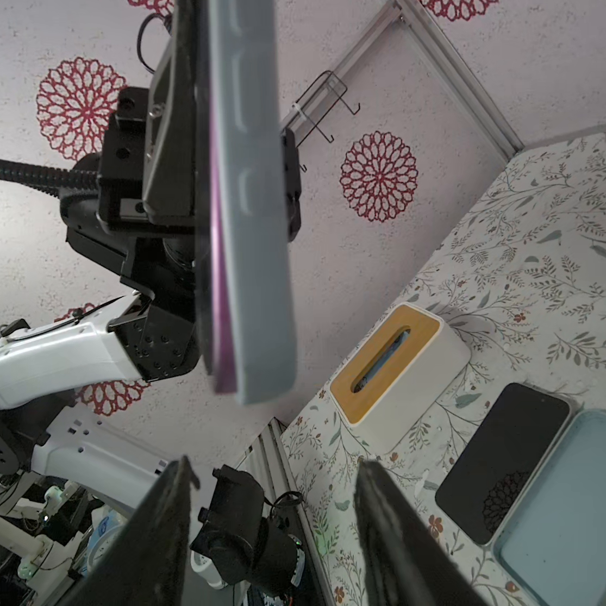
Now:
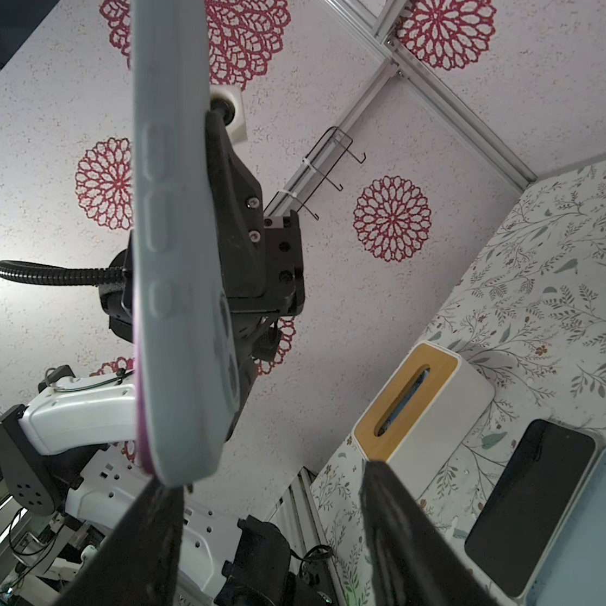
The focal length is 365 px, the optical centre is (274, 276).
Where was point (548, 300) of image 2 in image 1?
[529, 269]
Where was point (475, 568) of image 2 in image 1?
[444, 517]
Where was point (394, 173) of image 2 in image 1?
[385, 128]
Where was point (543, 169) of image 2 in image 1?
[531, 139]
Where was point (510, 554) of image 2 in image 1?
[479, 505]
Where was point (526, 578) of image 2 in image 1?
[494, 527]
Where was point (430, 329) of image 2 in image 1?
[407, 291]
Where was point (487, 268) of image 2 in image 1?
[469, 234]
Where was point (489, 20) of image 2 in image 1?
out of view
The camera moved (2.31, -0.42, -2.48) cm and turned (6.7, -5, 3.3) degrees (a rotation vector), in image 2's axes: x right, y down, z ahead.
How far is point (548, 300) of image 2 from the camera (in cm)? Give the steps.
Same point in image 1: (529, 269)
Lens distortion: small
Corrected for the turn = (529, 269) rotated by (-6.7, 5, -3.3) degrees = (581, 296)
Parallax in x = 581 − 548 = 33 px
Pixels from centre = 581 − 274 = 307 px
Depth = (focal length × move right − pixels from centre × move ahead) ÷ parallax = (365 × 2.31 − 307 × (-2.48)) ÷ 33 = (843.15 − (-761.36)) ÷ 33 = 1604.51 ÷ 33 = 48.6 cm
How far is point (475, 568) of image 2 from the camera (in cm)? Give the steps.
Same point in image 1: (444, 517)
Lens distortion: small, but non-square pixels can throw off triangulation
Estimated depth ≈ 34.7 cm
